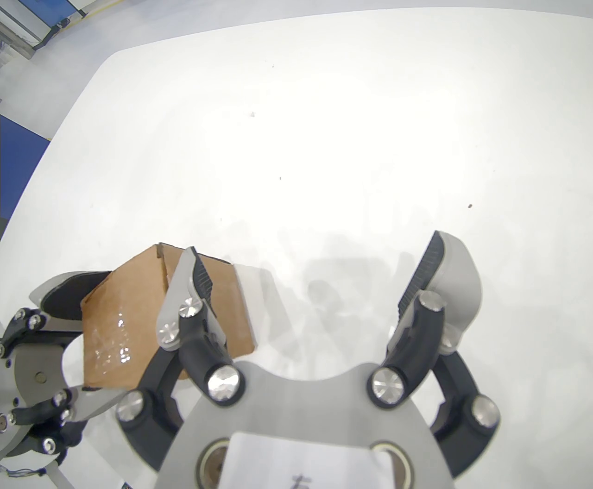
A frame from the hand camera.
### How much distance separates the camera from point (237, 64)? In cm, please. Digits only.
31.5

### Depth-wise, how much farther is point (285, 71) than point (407, 322)? In cm, please. Digits only.
20.1

### Which object, point (253, 297) or point (437, 20), has more distance to the camera?
point (437, 20)

### Report the depth value at point (410, 198). In cm, please. Digits only.
18.9

